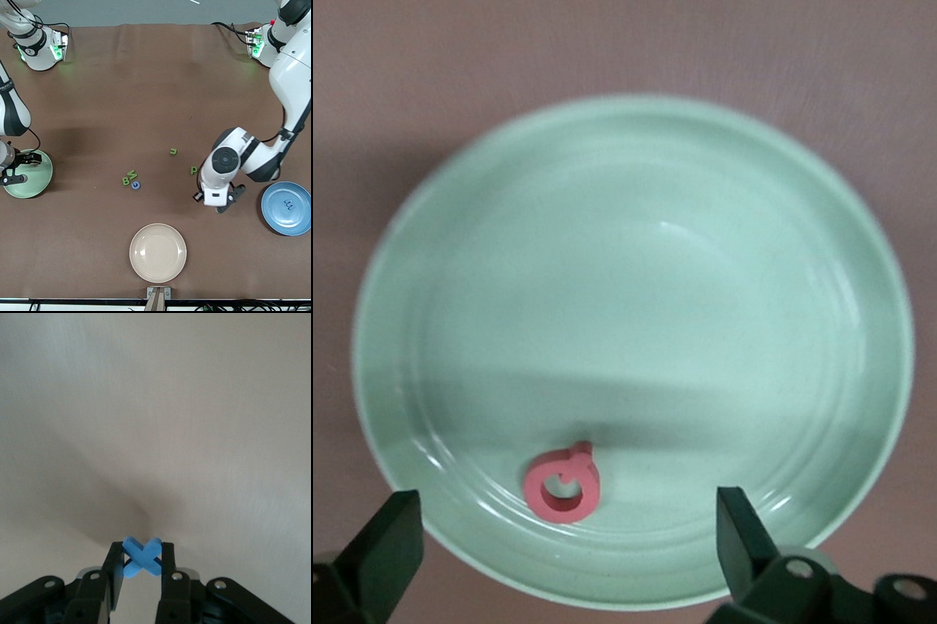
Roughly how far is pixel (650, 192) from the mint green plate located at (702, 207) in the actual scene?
approximately 1.9 cm

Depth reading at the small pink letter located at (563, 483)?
approximately 20.5 cm

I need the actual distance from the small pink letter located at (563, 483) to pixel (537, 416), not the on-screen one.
approximately 2.9 cm

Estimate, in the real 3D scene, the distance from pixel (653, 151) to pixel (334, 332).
approximately 14.4 cm

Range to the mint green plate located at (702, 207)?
approximately 18.2 cm

